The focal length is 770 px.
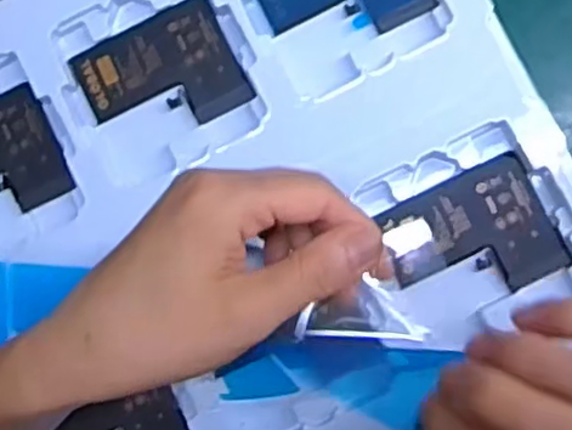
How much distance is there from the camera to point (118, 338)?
0.262m

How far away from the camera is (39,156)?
38.7cm

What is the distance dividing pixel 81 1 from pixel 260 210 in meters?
0.180

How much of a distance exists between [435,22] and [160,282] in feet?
0.654

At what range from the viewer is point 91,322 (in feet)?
0.870

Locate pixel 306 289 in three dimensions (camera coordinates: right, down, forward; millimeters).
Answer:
(7, 26, 273)

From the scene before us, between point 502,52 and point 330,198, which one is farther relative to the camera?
point 502,52

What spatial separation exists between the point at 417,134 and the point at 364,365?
113 millimetres

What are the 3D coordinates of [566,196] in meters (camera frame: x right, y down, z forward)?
(0.132, -0.009, 0.363)

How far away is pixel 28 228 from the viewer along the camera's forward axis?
1.262ft

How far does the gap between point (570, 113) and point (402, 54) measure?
0.119 meters

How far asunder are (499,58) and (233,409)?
211mm

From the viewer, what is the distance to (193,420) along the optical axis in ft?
1.215

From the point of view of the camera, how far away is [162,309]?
10.29 inches

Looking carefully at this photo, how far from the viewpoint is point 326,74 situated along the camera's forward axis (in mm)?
375

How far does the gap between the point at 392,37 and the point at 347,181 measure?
2.96 inches

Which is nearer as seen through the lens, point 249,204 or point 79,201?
point 249,204

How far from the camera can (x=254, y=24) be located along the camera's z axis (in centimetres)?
38.1

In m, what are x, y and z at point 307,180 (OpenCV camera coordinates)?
(0.008, -0.013, 0.279)

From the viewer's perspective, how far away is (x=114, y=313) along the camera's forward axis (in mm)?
264
